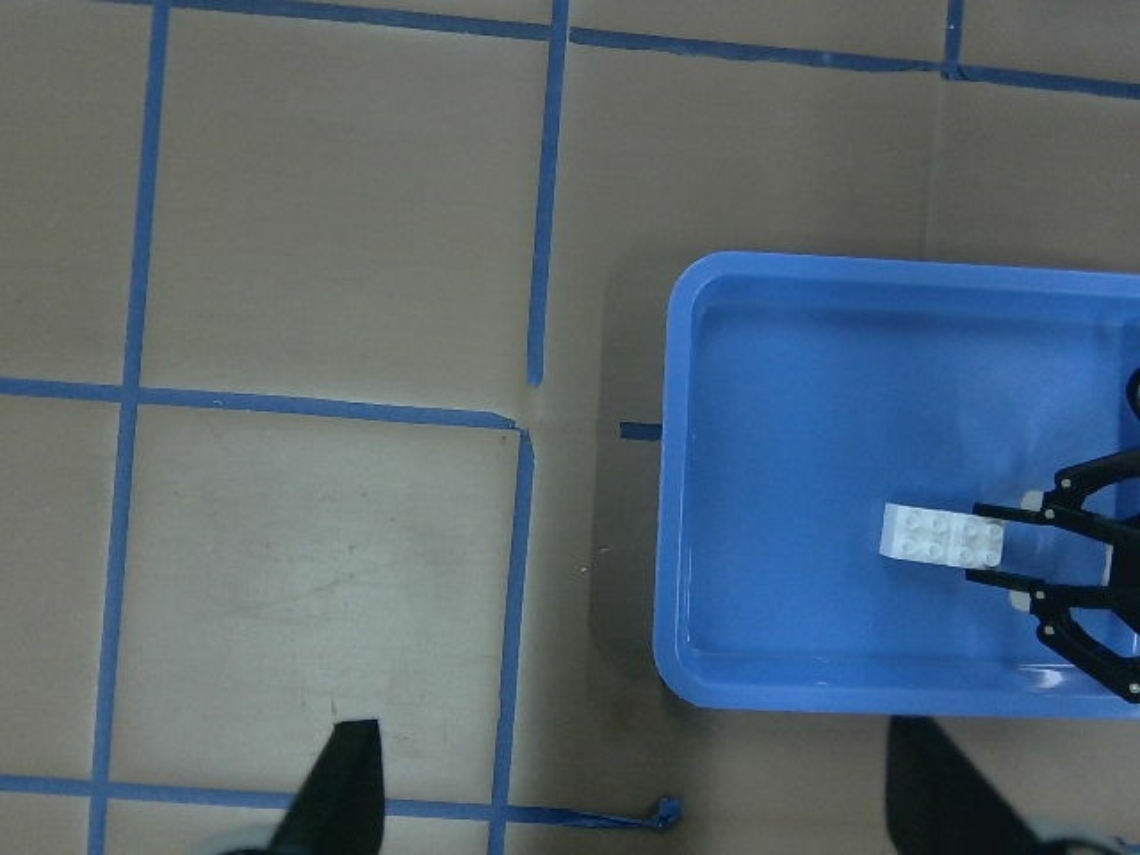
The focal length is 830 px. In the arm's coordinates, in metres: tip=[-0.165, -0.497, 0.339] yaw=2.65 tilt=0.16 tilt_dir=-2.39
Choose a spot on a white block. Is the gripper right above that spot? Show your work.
White block: pixel (948, 538)
Where the gripper would land: (571, 548)
Error right in the image ≈ 0.228 m
Error up in the image ≈ 0.002 m
Image right, in the arm's axes = (cos(yaw), sin(yaw)) = (cos(2.65), sin(2.65)) = (-0.882, 0.472)
Image up, in the arm's axes = (-sin(yaw), cos(yaw)) = (-0.472, -0.882)
Move = error right × image right + error up × image up = 0.228 × (-0.882, 0.472) + 0.002 × (-0.472, -0.882) = (-0.202, 0.106) m
Goal = tip + move = (-0.165, -0.497) + (-0.202, 0.106) = (-0.367, -0.391) m
Length of the move = √((-0.202)² + 0.106²) = 0.228 m
Lined up (within 0.02 m)? 0.228 ≥ 0.02, so no
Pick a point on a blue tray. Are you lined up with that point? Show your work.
Blue tray: pixel (838, 387)
Where the gripper would land: (571, 548)
Error right in the image ≈ 0.170 m
Error up in the image ≈ 0.096 m
Image right, in the arm's axes = (cos(yaw), sin(yaw)) = (cos(2.65), sin(2.65)) = (-0.882, 0.472)
Image up, in the arm's axes = (-sin(yaw), cos(yaw)) = (-0.472, -0.882)
Move = error right × image right + error up × image up = 0.170 × (-0.882, 0.472) + 0.096 × (-0.472, -0.882) = (-0.195, -0.004) m
Goal = tip + move = (-0.165, -0.497) + (-0.195, -0.004) = (-0.360, -0.501) m
Length of the move = √((-0.195)² + (-0.004)²) = 0.195 m
Lined up (within 0.02 m)? 0.195 ≥ 0.02, so no
